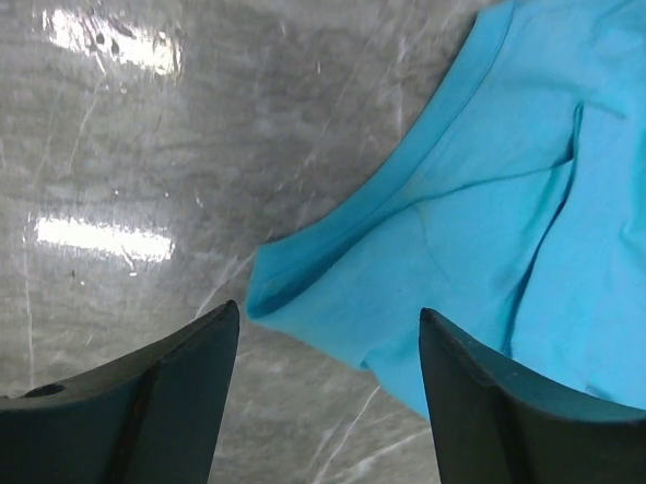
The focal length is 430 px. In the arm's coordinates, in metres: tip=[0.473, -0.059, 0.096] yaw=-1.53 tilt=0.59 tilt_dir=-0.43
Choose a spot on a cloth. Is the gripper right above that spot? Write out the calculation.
Cloth: at (529, 213)
Going straight down, the gripper lands at: (289, 247)
Offset right in the image ≈ 0.142 m
Offset up in the image ≈ 0.010 m
Image right, in the arm's axes = (cos(yaw), sin(yaw)) = (cos(-1.53), sin(-1.53)) = (0.041, -0.999)
Image up, in the arm's axes = (-sin(yaw), cos(yaw)) = (0.999, 0.041)
Move = offset right × image right + offset up × image up = 0.142 × (0.041, -0.999) + 0.010 × (0.999, 0.041) = (0.016, -0.141) m
Target = tip + move = (0.473, -0.059) + (0.016, -0.141) = (0.489, -0.200) m
Distance to move = √(0.016² + (-0.141)²) = 0.142 m
Lined up (within 0.02 m)? 0.142 ≥ 0.02, so no
